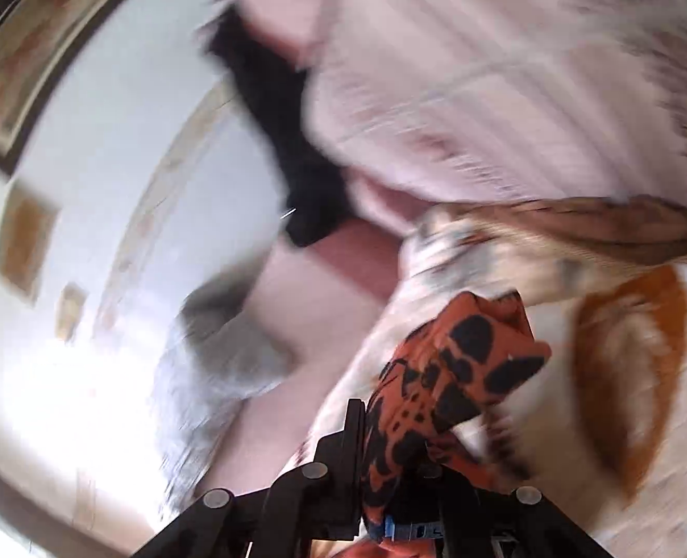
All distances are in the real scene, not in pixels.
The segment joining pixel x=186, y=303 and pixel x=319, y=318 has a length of three hundred three millimetres.
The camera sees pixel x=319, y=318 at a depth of five hundred thirty-six millimetres.
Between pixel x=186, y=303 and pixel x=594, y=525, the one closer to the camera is pixel x=594, y=525.
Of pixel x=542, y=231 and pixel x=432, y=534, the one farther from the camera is pixel x=542, y=231.
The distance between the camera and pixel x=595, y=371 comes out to one hundred fifty-seven millimetres.
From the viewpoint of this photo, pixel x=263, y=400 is five hundred forty-three millimetres away.
